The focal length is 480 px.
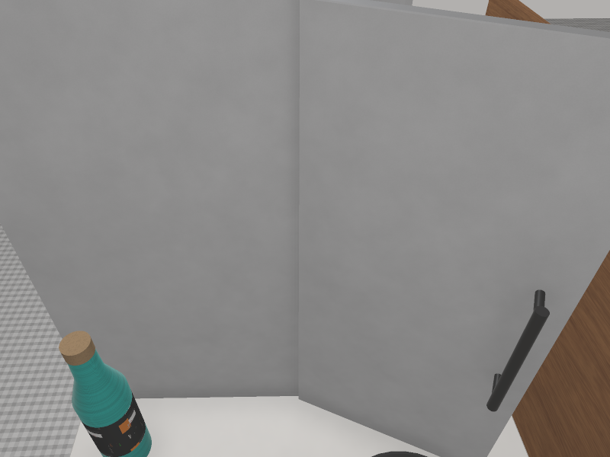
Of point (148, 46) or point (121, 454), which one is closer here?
point (148, 46)

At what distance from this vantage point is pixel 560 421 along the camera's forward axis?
0.770m

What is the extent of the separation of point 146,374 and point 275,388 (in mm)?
178

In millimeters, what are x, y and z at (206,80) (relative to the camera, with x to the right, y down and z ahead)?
(-78, -116, 375)

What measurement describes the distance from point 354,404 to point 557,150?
0.430 meters

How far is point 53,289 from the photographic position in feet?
1.735

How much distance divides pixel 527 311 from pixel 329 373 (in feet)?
0.898

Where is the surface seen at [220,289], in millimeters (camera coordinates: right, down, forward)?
(-94, 68, 535)

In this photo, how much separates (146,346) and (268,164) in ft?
1.038

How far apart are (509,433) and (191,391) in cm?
44.2

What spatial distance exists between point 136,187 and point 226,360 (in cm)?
28.6

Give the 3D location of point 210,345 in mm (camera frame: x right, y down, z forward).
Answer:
(-119, 148, 603)

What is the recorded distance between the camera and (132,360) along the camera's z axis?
24.45 inches

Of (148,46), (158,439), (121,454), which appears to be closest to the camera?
(148,46)

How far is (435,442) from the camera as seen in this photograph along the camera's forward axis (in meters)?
0.606

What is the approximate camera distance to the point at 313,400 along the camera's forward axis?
666mm

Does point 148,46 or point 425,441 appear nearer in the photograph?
point 148,46

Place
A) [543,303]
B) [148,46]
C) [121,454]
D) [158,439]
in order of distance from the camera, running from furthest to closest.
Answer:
1. [158,439]
2. [121,454]
3. [543,303]
4. [148,46]

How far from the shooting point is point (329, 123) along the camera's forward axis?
38.3 centimetres

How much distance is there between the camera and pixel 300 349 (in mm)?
602

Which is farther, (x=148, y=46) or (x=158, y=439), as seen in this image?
(x=158, y=439)

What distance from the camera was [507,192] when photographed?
35.7 centimetres

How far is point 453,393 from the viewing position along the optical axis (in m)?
0.530
